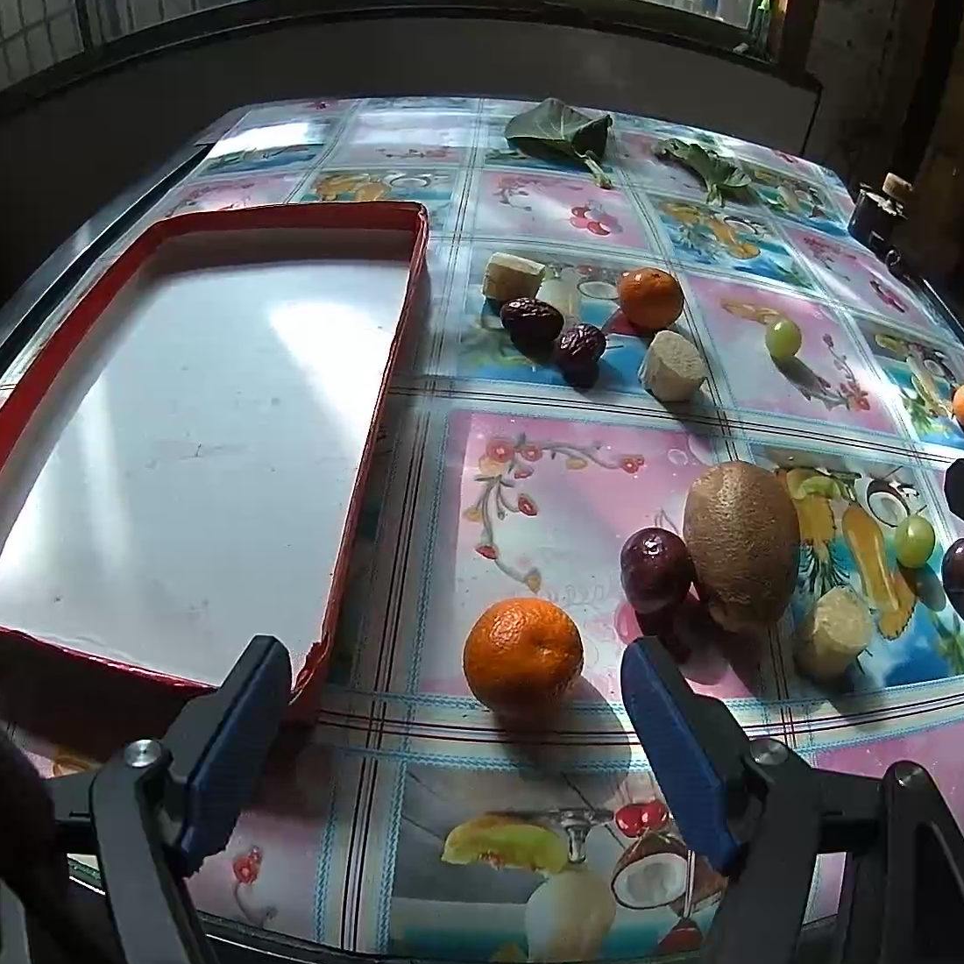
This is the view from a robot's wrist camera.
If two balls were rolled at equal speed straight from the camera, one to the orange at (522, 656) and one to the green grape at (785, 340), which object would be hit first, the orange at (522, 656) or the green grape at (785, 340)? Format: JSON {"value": "the orange"}
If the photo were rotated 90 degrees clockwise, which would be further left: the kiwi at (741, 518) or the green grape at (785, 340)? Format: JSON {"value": "the kiwi"}
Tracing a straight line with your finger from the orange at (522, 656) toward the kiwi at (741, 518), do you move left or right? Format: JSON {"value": "right"}
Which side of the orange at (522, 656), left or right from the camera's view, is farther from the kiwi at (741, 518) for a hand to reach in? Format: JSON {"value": "left"}
